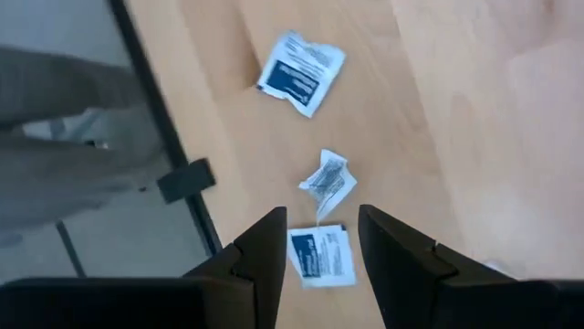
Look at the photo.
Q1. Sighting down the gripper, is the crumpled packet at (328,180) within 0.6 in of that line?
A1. nope

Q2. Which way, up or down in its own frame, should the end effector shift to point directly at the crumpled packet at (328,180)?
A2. down

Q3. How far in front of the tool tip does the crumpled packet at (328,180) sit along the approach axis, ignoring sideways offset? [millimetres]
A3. 94

